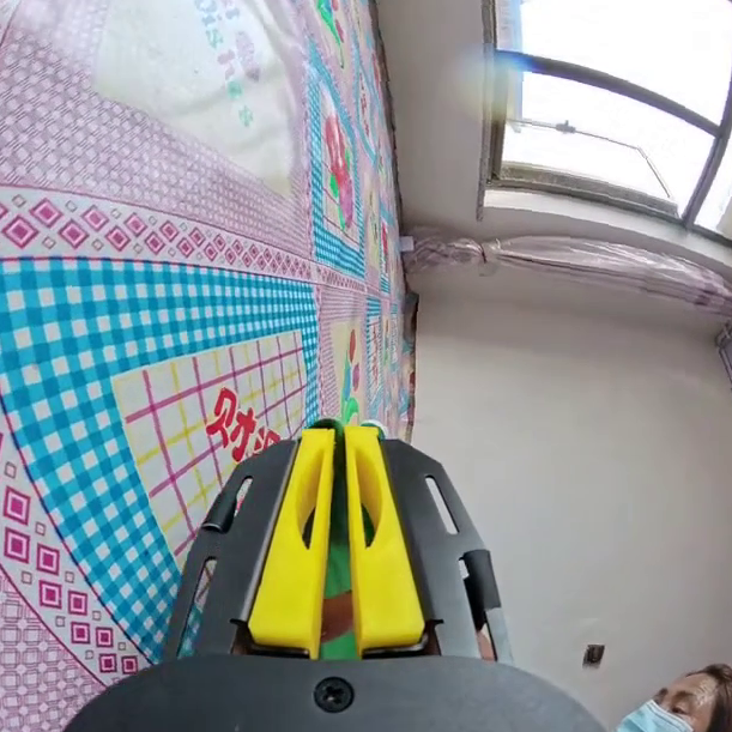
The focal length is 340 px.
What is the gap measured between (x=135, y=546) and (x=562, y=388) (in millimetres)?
2035

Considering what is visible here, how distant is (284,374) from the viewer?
0.857 ft

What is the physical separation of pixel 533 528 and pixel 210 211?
1.802m

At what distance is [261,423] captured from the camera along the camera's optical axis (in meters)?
0.222

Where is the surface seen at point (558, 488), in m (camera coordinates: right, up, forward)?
(1.010, -0.581, 1.510)

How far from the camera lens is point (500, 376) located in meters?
1.837

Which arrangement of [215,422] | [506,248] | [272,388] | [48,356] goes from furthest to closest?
1. [506,248]
2. [272,388]
3. [215,422]
4. [48,356]

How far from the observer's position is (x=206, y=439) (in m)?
0.159

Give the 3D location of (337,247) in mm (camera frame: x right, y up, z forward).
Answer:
(-35, 154, 428)

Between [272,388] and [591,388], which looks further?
[591,388]

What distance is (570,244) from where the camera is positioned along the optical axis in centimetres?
157.6

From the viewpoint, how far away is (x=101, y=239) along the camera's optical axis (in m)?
0.094

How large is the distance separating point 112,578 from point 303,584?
0.089m

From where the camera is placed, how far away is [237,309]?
0.194 meters

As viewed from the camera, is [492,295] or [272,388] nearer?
[272,388]

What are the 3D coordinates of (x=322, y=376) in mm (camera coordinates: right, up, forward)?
(-47, -11, 366)

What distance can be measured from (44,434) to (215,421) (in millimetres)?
99

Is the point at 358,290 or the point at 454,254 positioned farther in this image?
the point at 454,254

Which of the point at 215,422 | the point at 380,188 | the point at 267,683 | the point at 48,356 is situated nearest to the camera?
the point at 267,683

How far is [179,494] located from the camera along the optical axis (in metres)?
0.133

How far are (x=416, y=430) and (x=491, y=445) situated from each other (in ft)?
1.342

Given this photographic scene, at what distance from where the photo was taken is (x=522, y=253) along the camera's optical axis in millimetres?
1646

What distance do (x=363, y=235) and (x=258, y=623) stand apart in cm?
61.3
